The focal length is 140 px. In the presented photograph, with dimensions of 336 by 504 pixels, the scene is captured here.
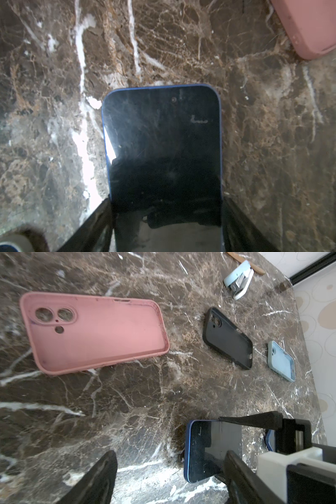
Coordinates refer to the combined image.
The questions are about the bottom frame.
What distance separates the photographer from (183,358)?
0.229 m

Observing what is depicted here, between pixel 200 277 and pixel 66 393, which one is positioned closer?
pixel 66 393

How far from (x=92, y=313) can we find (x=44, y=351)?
6.2cm

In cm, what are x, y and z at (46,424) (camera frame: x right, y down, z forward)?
(-11.2, 4.0, 13.3)

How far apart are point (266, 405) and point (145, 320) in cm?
33.7

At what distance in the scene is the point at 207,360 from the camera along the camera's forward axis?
258 millimetres

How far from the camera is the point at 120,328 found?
18.1 cm

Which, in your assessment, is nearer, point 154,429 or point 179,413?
point 154,429

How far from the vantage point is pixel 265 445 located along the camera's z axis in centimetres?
31.3

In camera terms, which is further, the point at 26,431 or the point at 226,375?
the point at 226,375

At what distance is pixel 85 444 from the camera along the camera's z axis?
0.146 metres

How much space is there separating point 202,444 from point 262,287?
492 millimetres

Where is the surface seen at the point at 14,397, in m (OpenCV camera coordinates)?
(-0.134, 0.016, 0.125)

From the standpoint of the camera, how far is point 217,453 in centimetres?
20.6

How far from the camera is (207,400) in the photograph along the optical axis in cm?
24.2

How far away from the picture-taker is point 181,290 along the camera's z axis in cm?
24.9

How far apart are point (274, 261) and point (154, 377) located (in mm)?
706
